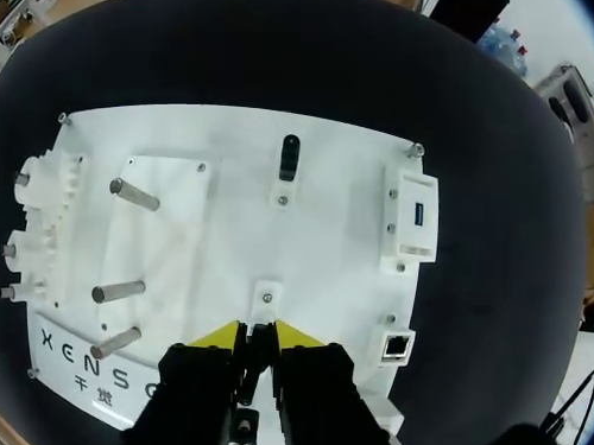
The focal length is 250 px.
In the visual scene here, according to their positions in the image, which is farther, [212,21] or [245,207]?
[212,21]

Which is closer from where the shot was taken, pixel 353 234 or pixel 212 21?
pixel 353 234

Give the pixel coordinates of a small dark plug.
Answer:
(256, 358)

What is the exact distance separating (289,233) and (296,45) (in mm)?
154

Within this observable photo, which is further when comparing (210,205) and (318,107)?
(318,107)

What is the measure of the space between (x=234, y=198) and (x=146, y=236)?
0.058 meters

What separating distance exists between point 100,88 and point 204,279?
19.8 cm

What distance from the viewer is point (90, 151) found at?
0.135 m

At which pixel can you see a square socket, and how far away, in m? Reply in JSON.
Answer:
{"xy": [399, 343], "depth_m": 0.120}

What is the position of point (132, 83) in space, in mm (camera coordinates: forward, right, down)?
(152, -131, -119)

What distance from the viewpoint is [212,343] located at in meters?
0.079

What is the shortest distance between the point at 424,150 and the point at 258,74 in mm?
133

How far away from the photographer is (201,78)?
15.7 centimetres

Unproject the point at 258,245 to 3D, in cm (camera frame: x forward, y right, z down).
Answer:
(13.7, -2.1, 1.2)

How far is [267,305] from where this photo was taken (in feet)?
0.435

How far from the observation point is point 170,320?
12.3 centimetres

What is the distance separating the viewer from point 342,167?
14.9 cm

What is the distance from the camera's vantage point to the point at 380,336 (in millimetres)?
125

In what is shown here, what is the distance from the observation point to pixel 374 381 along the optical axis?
13.2cm
